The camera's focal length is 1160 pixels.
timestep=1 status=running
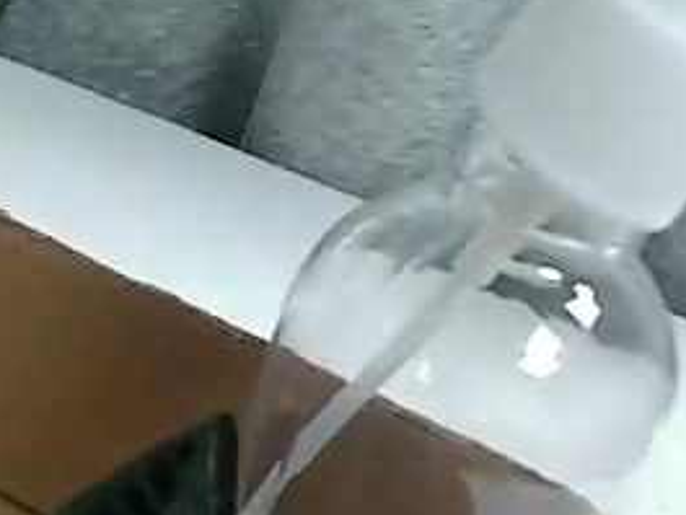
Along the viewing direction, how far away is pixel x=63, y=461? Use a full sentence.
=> Pixel x=63, y=461 sits 250 mm from the camera.
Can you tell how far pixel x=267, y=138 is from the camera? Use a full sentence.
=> Pixel x=267, y=138 lies at roughly 448 mm from the camera.
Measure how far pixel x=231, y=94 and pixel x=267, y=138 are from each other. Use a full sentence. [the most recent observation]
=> Pixel x=231, y=94 and pixel x=267, y=138 are 22 mm apart.
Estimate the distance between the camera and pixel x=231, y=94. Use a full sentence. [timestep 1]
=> Pixel x=231, y=94 appears at a camera distance of 450 mm.
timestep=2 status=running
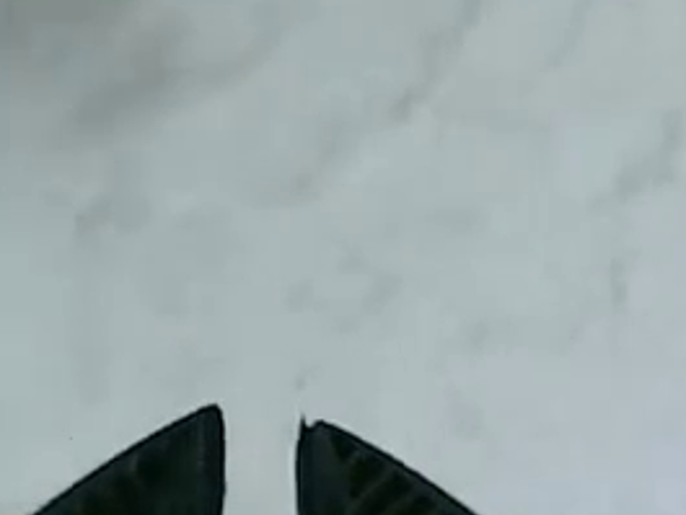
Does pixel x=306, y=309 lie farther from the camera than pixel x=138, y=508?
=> Yes.
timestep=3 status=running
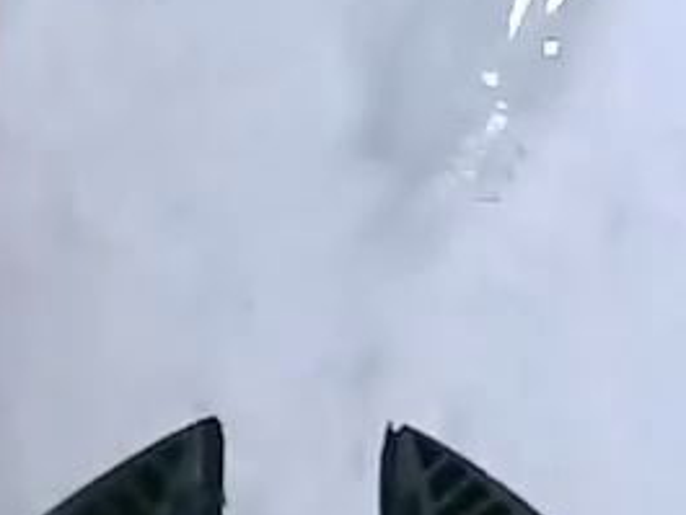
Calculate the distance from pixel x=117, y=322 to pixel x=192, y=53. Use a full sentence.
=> The segment joining pixel x=117, y=322 and pixel x=192, y=53 has a length of 65 mm.
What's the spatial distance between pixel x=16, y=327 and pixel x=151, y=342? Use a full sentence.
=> The actual distance between pixel x=16, y=327 and pixel x=151, y=342 is close to 30 mm.
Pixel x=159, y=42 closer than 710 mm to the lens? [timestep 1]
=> Yes.
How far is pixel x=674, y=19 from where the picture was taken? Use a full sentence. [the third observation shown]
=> The camera sees pixel x=674, y=19 at a depth of 273 mm.
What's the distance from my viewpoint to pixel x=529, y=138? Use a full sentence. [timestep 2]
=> The scene depth at pixel x=529, y=138 is 214 mm.
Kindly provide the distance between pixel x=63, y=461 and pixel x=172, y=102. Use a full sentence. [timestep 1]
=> A string stretched from pixel x=63, y=461 to pixel x=172, y=102 would measure 227 mm.
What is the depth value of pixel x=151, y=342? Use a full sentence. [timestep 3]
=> The picture puts pixel x=151, y=342 at a depth of 261 mm.
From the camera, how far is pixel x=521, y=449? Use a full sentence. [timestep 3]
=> The scene depth at pixel x=521, y=449 is 260 mm.
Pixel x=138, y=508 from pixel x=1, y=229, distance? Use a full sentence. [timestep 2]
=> The straight-line distance between pixel x=138, y=508 and pixel x=1, y=229 is 91 mm.
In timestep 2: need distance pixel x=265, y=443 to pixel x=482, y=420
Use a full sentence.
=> The 3D distance between pixel x=265, y=443 and pixel x=482, y=420 comes to 40 mm.
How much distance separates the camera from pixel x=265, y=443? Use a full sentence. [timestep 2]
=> The picture puts pixel x=265, y=443 at a depth of 206 mm.
